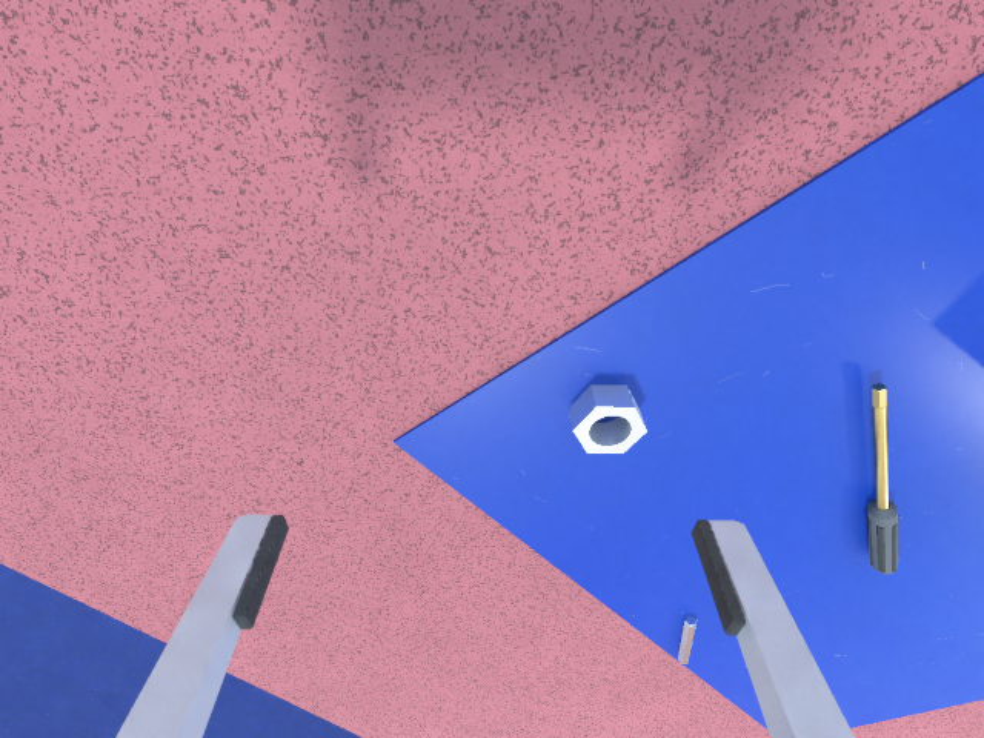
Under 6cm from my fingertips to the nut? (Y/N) N
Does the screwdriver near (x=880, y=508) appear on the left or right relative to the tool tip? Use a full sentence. Measured against the claw, the screwdriver near (x=880, y=508) lies right.
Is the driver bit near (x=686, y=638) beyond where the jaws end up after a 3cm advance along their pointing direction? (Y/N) Y
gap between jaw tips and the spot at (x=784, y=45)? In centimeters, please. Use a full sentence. From the end effector fingertips to the spot at (x=784, y=45) it is 14.5cm.
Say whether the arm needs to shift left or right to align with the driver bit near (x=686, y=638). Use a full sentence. In the photo, the driver bit near (x=686, y=638) is found to the right of the gripper.
